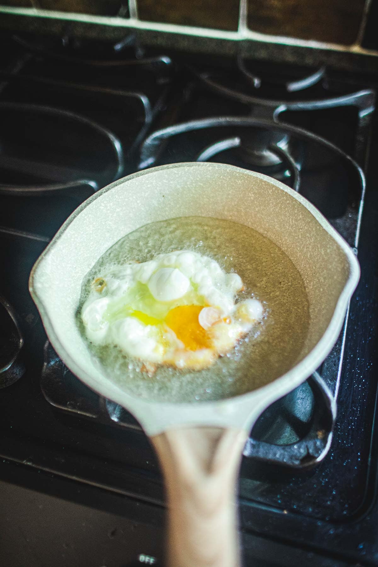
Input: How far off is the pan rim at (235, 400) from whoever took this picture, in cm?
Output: 30.4 centimeters
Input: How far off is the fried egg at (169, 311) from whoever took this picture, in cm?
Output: 39.5 centimeters
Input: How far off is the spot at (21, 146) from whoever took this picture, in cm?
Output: 54.3 centimeters
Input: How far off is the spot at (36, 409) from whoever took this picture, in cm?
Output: 40.2 centimeters
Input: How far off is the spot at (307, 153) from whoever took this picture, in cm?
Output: 52.8 centimeters
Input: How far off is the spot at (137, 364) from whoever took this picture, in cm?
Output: 38.2 centimeters
